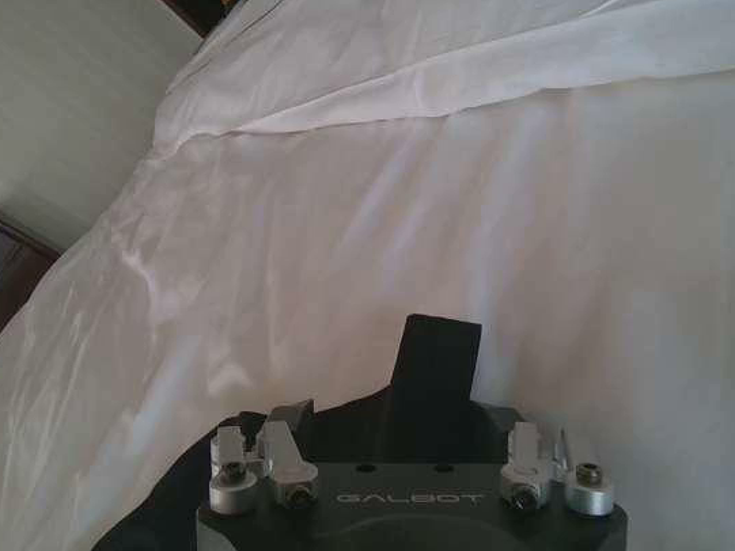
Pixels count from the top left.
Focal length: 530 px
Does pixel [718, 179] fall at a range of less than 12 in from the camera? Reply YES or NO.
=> YES
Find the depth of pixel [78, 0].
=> Looks like 301.5 cm.
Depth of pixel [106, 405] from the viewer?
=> Around 50.5 cm.
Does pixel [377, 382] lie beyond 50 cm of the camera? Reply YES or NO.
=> NO
